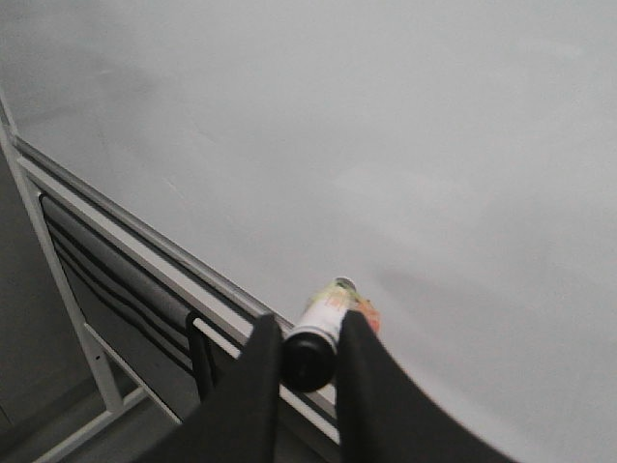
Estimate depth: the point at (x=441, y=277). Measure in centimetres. Roughly 26 centimetres.
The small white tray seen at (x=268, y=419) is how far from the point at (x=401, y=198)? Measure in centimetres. Small white tray not found.
